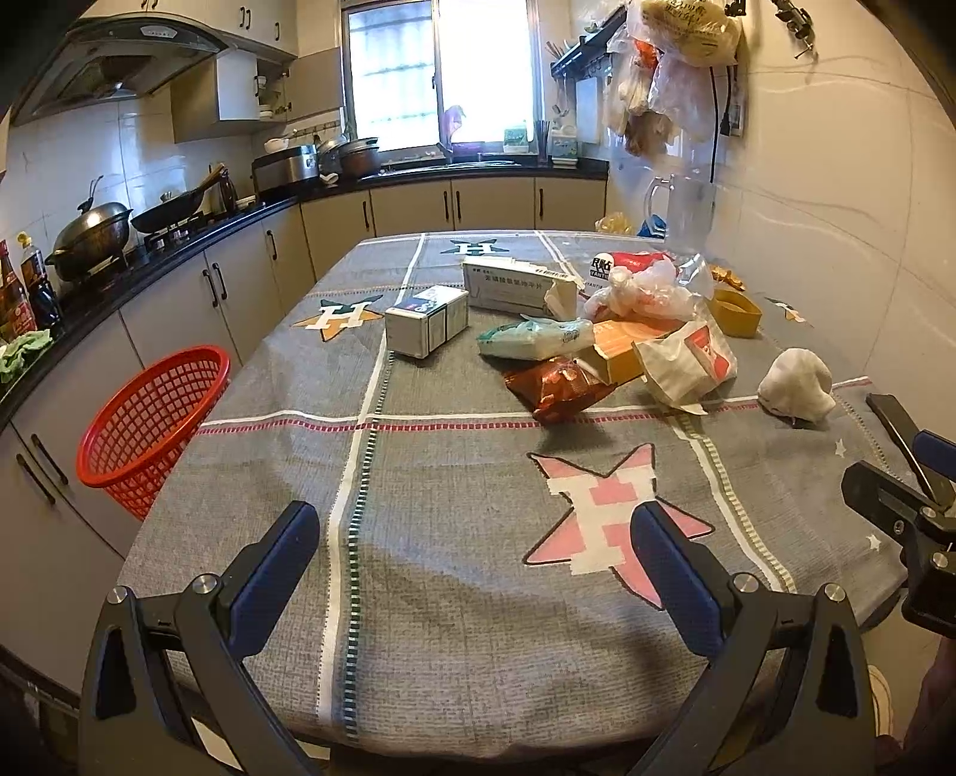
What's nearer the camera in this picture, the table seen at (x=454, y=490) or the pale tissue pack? The table
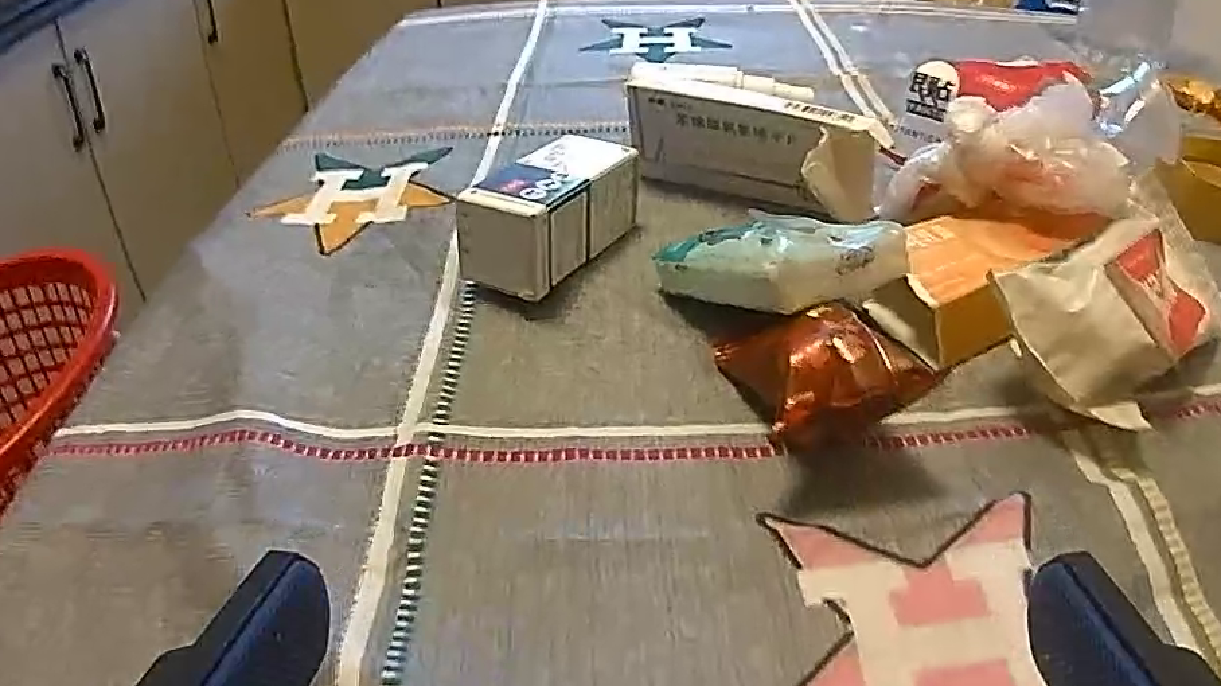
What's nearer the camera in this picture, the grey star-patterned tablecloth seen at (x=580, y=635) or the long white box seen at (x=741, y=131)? The grey star-patterned tablecloth
